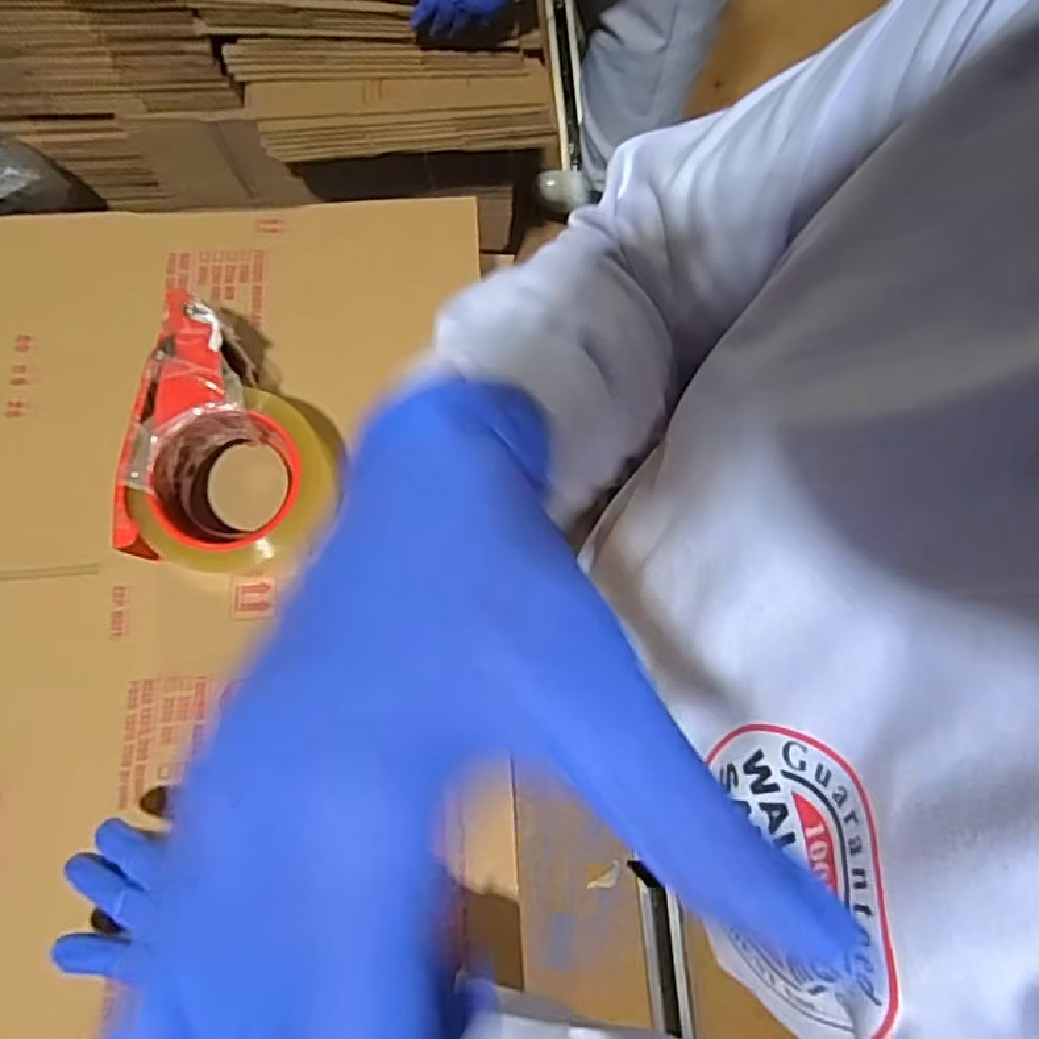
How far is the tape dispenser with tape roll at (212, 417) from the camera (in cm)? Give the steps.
Endpoints: (201, 299), (134, 556)
Physical span: about 15.6 cm
Span in pixels = sqrt((201 - 134)^2 + (556 - 299)^2) = 266 px
Focal length: about 760 px
Depth = focal length * physical span / span in pixels = 760 * 15.6 / 266 = 44.6 cm
